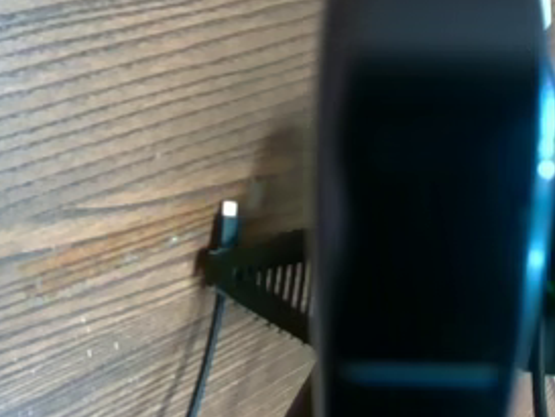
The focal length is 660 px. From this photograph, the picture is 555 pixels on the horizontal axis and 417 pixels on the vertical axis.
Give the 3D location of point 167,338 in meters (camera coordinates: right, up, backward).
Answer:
(-0.051, -0.062, -0.336)

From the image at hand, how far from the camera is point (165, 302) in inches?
13.11

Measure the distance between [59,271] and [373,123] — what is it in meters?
0.273

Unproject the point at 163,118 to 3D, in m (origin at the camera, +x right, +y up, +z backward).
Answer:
(-0.052, 0.043, -0.320)

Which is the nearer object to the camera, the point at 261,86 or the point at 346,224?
the point at 346,224

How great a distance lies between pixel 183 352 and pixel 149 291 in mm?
39

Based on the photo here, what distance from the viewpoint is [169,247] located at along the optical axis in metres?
0.331

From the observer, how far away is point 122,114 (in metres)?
0.306

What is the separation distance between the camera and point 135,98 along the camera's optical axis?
30.9 cm

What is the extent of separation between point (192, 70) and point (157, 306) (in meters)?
0.115

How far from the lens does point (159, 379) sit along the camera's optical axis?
0.335 meters

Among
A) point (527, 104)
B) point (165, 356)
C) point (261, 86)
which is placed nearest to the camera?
point (527, 104)

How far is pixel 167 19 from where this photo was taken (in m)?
0.316

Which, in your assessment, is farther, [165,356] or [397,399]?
[165,356]

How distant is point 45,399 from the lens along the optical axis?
297 millimetres

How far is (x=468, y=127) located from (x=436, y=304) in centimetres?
1.3

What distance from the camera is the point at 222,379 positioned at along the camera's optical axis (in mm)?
363

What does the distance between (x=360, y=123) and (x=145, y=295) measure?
0.294 metres

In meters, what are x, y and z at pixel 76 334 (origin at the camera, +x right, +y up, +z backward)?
(-0.085, -0.053, -0.303)

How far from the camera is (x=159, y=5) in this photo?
1.022ft

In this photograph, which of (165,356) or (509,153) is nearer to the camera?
(509,153)

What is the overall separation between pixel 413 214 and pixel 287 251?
284 millimetres

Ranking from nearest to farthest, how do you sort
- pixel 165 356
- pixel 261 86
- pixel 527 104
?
pixel 527 104 → pixel 165 356 → pixel 261 86
